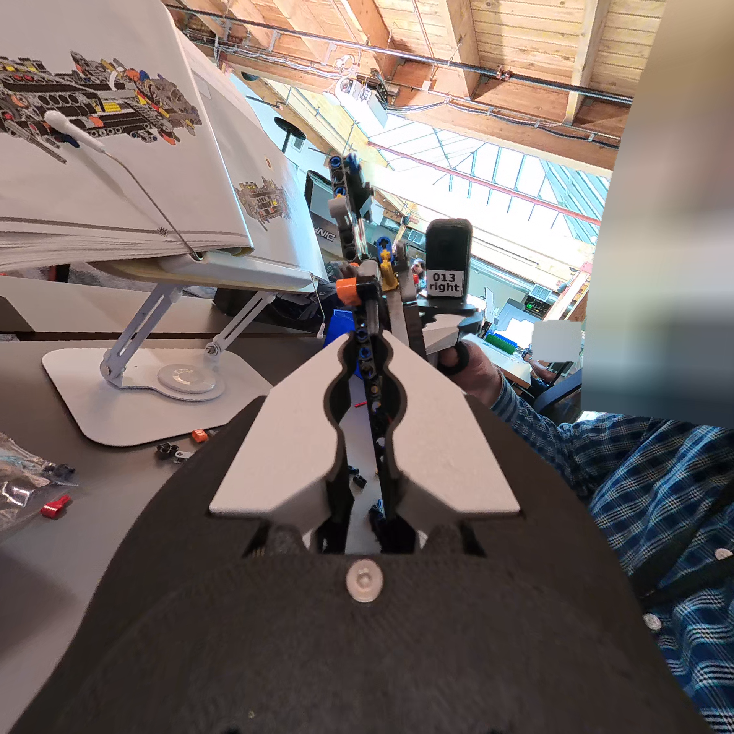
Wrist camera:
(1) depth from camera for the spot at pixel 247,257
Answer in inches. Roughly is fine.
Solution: about 12 in
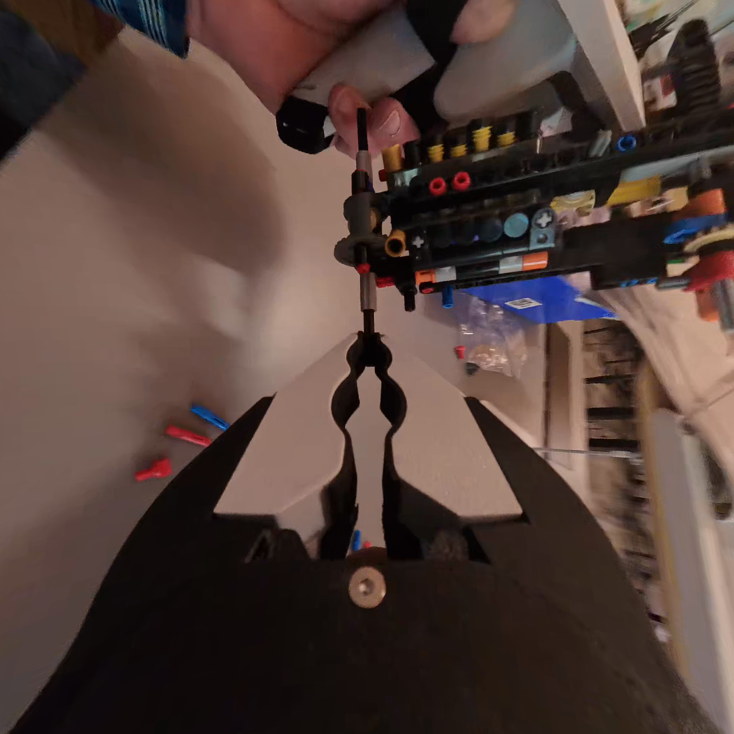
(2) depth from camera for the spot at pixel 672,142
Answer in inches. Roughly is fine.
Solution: about 4 in
